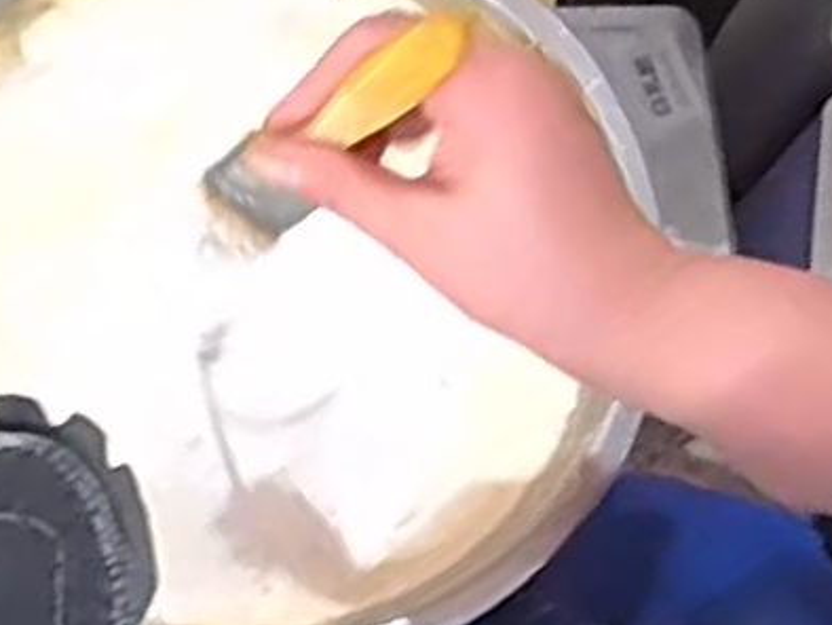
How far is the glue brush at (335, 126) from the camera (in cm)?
43.7
